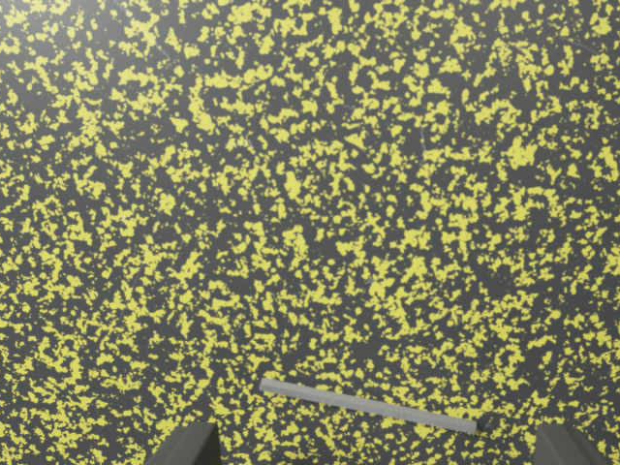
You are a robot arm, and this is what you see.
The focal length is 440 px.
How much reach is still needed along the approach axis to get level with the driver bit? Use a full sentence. The axial distance from the jaws to the driver bit is 0.9 inches.
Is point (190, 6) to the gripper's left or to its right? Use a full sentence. The side of the gripper that point (190, 6) is on is the left.
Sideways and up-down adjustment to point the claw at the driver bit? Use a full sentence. Lining the jaws up with the driver bit requires a translation of 0.1 inches left and 0.1 inches up.
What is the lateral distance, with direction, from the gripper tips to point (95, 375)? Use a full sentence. The TCP must translate sideways to align with point (95, 375), by 3.4 inches left.
